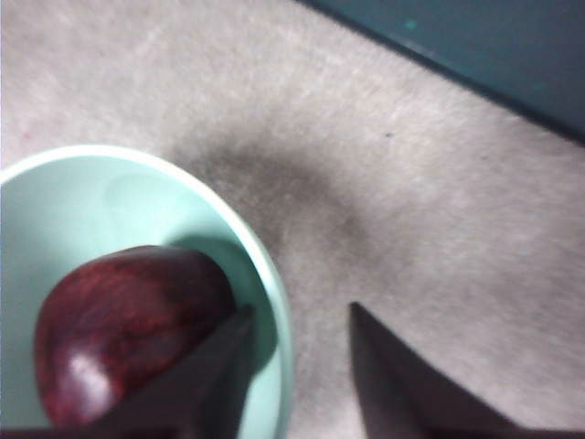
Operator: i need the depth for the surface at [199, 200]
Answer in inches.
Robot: 5.2
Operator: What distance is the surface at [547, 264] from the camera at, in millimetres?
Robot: 140
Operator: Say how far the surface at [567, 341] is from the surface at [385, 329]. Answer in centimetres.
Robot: 7.7
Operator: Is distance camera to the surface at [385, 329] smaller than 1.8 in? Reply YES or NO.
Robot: NO
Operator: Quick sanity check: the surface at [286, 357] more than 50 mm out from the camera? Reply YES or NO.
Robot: YES
